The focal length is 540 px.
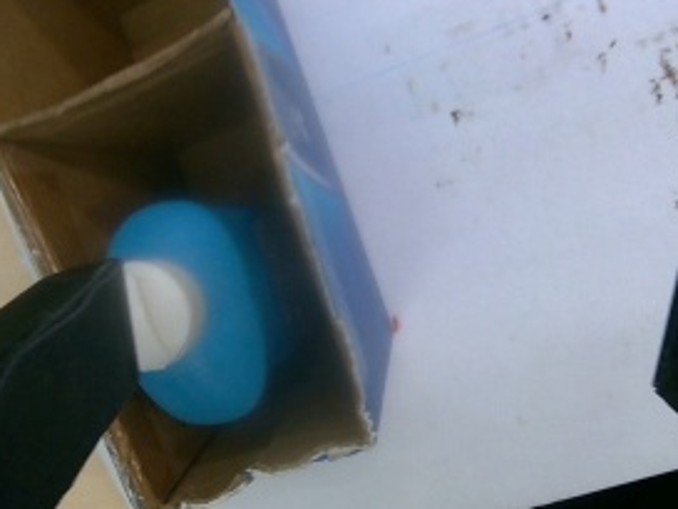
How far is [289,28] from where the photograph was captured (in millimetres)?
331

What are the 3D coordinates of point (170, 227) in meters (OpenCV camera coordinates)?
(-0.055, -0.009, 0.177)

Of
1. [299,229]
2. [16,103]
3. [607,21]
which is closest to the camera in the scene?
[299,229]

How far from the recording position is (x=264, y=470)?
197mm

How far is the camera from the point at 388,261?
34.2 cm

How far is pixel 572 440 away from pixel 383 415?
122 mm

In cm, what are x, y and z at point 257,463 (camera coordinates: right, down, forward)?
(-3.1, 7.9, 20.4)

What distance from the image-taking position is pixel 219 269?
0.585ft

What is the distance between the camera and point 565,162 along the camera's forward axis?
324 millimetres

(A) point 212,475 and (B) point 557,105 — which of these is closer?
(A) point 212,475

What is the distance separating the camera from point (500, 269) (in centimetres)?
33.5

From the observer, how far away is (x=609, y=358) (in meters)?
0.335

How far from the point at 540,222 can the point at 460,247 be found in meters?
0.050

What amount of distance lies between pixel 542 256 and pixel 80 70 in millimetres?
276

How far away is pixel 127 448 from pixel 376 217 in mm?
198

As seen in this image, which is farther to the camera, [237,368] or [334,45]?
[334,45]

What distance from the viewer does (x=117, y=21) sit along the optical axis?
0.332 metres

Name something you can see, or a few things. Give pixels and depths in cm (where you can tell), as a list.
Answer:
- blurred blue tape roll (224, 336): 17.7 cm
- box (311, 197)
